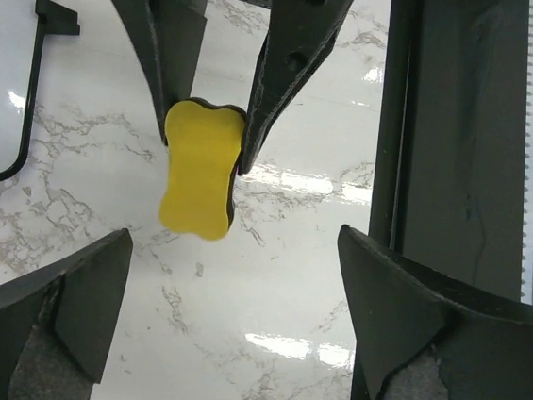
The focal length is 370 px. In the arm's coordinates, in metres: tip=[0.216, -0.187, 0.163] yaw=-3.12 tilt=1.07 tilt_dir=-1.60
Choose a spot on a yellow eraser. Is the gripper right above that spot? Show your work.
Yellow eraser: at (203, 131)
Going straight down, the gripper lands at: (219, 249)
Error right in the picture ≈ -0.012 m
Error up in the picture ≈ 0.050 m
Picture right, in the arm's axes = (cos(yaw), sin(yaw)) = (cos(-3.12), sin(-3.12)) = (-1.000, -0.022)
Picture up, in the arm's axes = (-sin(yaw), cos(yaw)) = (0.022, -1.000)
Move = error right × picture right + error up × picture up = -0.012 × (-1.000, -0.022) + 0.050 × (0.022, -1.000) = (0.013, -0.050) m
Goal = tip + move = (0.216, -0.187) + (0.013, -0.050) = (0.229, -0.237) m
Distance to move = √(0.013² + (-0.050)²) = 0.052 m
Lined up (within 0.02 m)? 0.052 ≥ 0.02, so no
